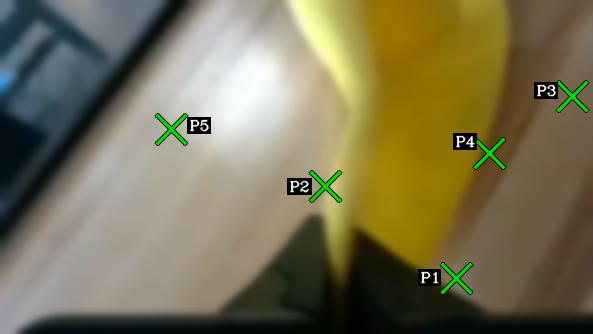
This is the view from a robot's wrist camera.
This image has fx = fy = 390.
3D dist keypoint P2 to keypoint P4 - 8.1 cm
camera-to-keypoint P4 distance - 17.6 cm
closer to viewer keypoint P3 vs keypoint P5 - keypoint P3
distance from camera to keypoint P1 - 15.6 cm
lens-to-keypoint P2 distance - 21.1 cm
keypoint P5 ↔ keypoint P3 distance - 26.2 cm
